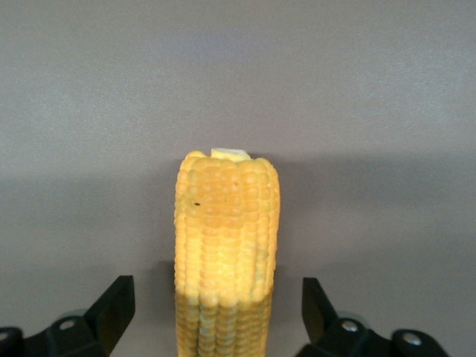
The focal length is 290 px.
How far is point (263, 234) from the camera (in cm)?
12.7
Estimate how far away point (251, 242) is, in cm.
12.4
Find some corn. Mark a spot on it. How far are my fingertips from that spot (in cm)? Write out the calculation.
Where the fingertips would meet: pixel (220, 284), depth ~ 16.4 cm
Corn: pixel (227, 191), depth ~ 12.1 cm
Forward = object depth - fingertip depth = 12.1 - 16.4 = -4.3 cm
Right of the fingertips ~ 0.6 cm
Down from the fingertips ~ -5.5 cm
Total distance = sqrt(forward**2 + right**2 + down**2) = sqrt((-4.3)**2 + 0.6**2 + (-5.5)**2) = 7.0 cm
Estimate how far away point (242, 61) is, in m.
0.153
